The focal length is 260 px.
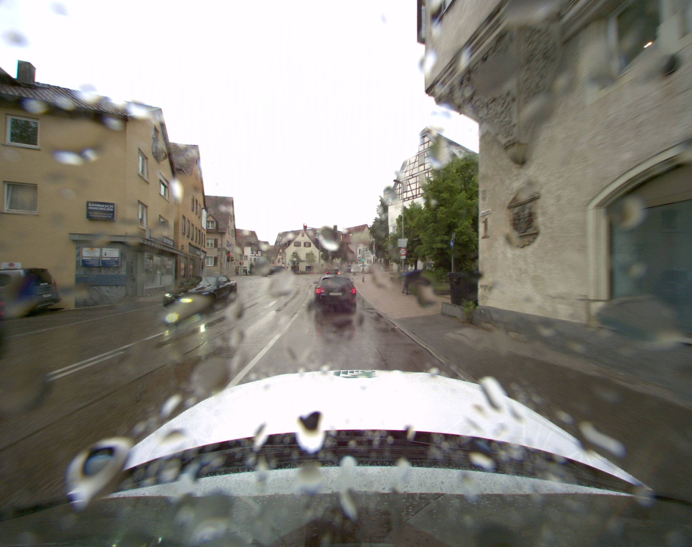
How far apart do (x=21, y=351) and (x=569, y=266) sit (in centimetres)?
902

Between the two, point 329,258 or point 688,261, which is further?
point 329,258

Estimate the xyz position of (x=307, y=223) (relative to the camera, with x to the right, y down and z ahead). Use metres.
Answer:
(-4.66, -5.11, 27.79)

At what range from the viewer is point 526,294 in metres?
5.31

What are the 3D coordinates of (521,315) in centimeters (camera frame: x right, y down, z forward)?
(358, 91, 543)

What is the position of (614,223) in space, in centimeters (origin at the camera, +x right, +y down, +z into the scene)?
(413, -74, 405)

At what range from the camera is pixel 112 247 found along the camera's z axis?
12147mm

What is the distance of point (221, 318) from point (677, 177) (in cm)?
1076

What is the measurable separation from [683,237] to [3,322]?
9686mm

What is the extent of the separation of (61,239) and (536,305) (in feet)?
58.5

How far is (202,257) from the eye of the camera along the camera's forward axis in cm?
2886

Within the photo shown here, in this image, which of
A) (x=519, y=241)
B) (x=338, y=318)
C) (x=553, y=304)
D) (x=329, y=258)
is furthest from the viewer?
(x=329, y=258)

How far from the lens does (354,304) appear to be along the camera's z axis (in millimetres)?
10093

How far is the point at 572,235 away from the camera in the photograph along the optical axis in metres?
4.34

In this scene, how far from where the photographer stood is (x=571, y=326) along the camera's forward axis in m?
4.35

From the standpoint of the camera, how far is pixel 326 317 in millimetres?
8907

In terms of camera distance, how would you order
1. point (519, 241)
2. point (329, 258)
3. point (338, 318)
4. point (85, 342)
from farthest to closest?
point (329, 258) → point (338, 318) → point (85, 342) → point (519, 241)

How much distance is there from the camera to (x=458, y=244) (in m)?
16.3

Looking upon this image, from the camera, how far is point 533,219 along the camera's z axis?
5.10 m

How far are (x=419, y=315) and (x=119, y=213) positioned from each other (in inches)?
566

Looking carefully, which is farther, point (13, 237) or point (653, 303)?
point (13, 237)

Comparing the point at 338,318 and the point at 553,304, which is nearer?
the point at 553,304

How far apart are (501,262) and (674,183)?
2949 mm
